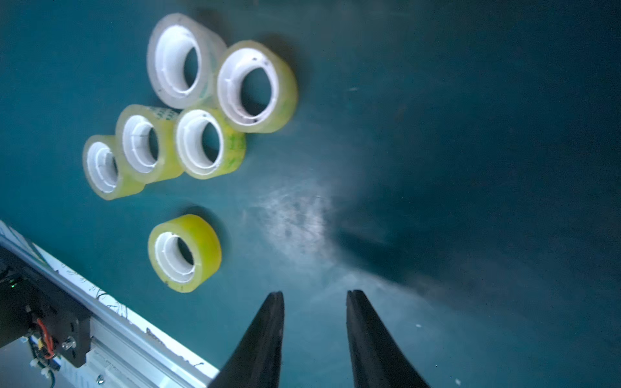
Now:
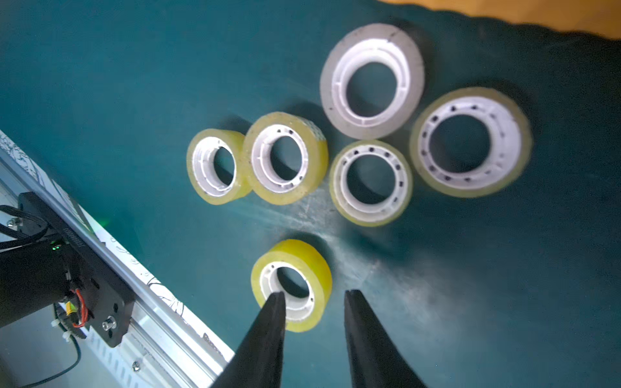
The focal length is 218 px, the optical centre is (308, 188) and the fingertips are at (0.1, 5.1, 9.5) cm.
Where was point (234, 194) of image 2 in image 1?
[121, 186]
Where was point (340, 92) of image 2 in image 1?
[166, 76]
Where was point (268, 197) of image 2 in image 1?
[142, 179]
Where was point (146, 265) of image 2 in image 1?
[91, 280]
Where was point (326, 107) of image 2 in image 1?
[156, 89]
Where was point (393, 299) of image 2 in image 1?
[262, 241]
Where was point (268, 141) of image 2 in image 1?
[138, 133]
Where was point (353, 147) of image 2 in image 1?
[183, 116]
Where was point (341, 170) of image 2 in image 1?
[182, 138]
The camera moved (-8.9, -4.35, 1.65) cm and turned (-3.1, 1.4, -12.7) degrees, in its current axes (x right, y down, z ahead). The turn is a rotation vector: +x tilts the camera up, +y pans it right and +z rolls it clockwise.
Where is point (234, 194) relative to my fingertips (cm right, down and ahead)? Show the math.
In image 1: (121, 186)
Lens distortion: small
Corrected for the turn = (121, 186) rotated by (3.1, -1.4, 12.7) degrees = (117, 131)
Disparity in x = 117 − 234 = -117 px
Pixels from centre = 117 − 308 = -191 px
Depth = (focal length × move right − pixels from centre × move ahead) / disparity = (218 × (-8.9) − (-191) × 1.65) / (-117) = (-1940.2 − (-315.15)) / (-117) = -1625.05 / (-117) = 13.9 cm
Right of the camera = (x − centre x) × depth / focal length = (234 − 308) × 13.9 / 218 = -4.7 cm
Down from the camera = (y − centre y) × depth / focal length = (194 − 188) × 13.9 / 218 = 0.4 cm
Offset = (right, down, depth) − fingertips = (-4.7, 0.4, 13.9) − (0.1, 5.1, 9.5) = (-4.8, -4.7, 4.4) cm
Between the fingers? no
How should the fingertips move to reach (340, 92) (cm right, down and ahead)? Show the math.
In image 1: (166, 76)
Lens distortion: small
Corrected for the turn = (166, 76) rotated by (3.1, -1.4, 12.7) degrees = (184, 28)
Disparity in x = 184 − 340 = -156 px
Pixels from centre = 184 − 308 = -124 px
Depth = (focal length × move right − pixels from centre × move ahead) / disparity = (218 × (-8.9) − (-124) × 1.65) / (-156) = (-1940.2 − (-204.6)) / (-156) = -1735.6 / (-156) = 11.1 cm
Right of the camera ≈ 1.6 cm
Down from the camera ≈ -4.6 cm
Offset = (right, down, depth) − fingertips = (1.6, -4.6, 11.1) − (0.1, 5.1, 9.5) = (1.5, -9.7, 1.6) cm
Between the fingers? no
